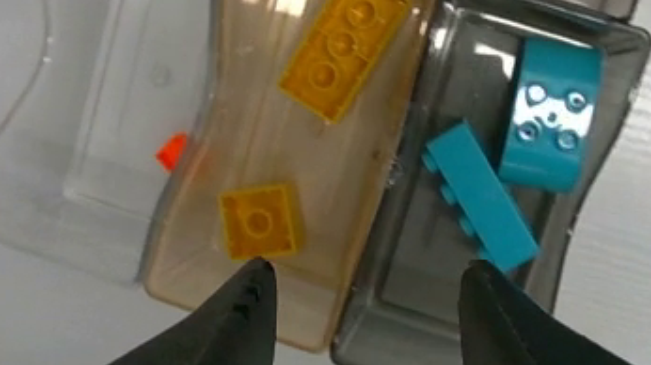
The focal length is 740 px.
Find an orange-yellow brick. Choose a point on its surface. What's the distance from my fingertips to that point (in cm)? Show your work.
Where the fingertips would meet: at (366, 275), depth: about 14.9 cm
Orange-yellow brick: at (364, 12), depth: about 32.5 cm
Ahead = object depth - fingertip depth = 32.5 - 14.9 = 17.6 cm
Right of the fingertips: about -0.3 cm
Down from the fingertips: about -8.8 cm
Total distance = sqrt(ahead^2 + right^2 + down^2) = sqrt(17.6^2 + (-0.3)^2 + (-8.8)^2) = 19.7 cm
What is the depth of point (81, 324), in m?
0.37
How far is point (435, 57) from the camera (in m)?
0.34
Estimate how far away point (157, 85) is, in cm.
35.5
